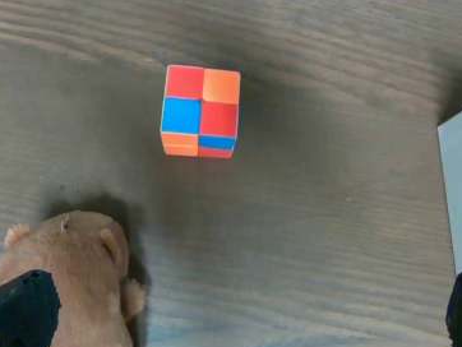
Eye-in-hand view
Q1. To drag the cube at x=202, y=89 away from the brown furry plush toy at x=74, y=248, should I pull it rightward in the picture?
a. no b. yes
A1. b. yes

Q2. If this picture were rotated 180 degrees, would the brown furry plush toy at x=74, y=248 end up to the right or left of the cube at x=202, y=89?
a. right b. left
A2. a. right

